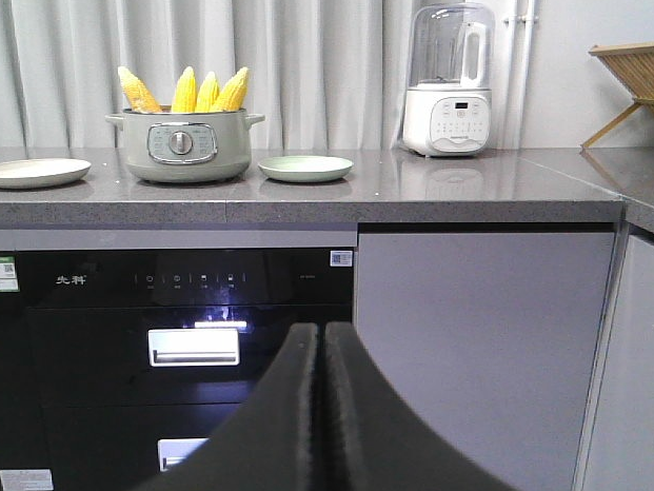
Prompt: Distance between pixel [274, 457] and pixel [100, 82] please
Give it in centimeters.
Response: 153.8 cm.

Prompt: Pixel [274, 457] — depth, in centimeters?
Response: 6.8 cm.

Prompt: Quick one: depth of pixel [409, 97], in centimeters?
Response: 133.9 cm.

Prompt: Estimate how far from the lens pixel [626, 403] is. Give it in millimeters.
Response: 919 mm.

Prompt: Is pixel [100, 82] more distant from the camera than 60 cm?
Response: Yes.

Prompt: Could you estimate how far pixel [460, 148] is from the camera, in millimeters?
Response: 1279 mm.

